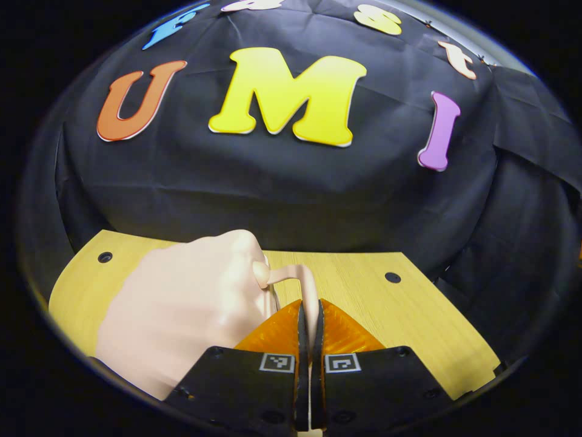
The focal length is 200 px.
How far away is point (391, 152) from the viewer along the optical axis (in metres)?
0.439

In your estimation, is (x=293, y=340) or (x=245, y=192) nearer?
(x=293, y=340)

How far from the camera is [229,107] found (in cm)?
35.2

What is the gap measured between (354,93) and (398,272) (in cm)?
58.7

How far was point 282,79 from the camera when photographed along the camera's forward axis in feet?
1.090

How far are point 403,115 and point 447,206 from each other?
0.414m

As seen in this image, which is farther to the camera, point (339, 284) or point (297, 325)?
point (339, 284)

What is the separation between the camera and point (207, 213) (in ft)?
1.518

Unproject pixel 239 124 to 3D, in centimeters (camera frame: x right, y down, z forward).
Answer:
(-12.1, -23.4, 37.4)

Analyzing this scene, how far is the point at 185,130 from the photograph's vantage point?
0.363 meters

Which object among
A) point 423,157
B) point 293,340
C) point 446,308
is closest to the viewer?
point 293,340

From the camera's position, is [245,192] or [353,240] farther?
[353,240]

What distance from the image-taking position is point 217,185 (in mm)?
432

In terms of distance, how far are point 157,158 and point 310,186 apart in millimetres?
401

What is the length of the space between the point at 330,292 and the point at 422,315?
25.1cm

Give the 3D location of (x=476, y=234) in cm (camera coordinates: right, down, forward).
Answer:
(80.6, 7.5, 55.4)

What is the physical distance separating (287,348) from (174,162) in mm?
479

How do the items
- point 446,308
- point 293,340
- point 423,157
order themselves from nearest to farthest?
point 293,340 → point 446,308 → point 423,157

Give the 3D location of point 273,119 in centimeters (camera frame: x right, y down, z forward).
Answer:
(-4.6, -24.5, 37.7)

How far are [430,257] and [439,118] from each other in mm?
630

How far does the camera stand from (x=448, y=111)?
37.9 centimetres

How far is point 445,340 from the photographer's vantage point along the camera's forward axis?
25.1 cm

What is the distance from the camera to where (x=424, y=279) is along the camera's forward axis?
1.563 ft
